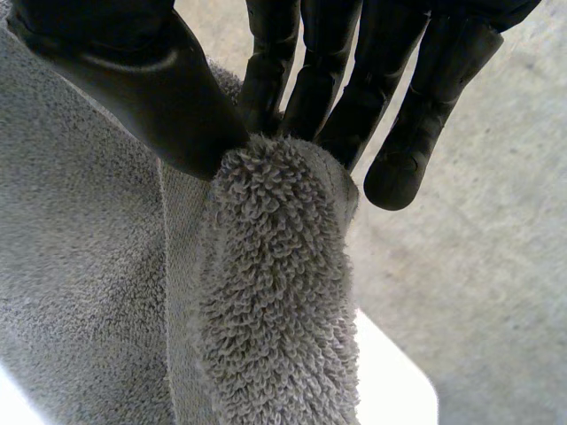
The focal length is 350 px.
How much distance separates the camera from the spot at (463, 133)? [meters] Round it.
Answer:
0.66 meters
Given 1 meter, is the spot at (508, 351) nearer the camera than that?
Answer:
Yes
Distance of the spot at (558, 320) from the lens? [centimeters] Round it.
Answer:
63 centimeters
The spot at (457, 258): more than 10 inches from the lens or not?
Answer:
Yes
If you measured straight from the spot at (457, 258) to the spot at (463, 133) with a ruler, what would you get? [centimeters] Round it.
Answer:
25 centimeters
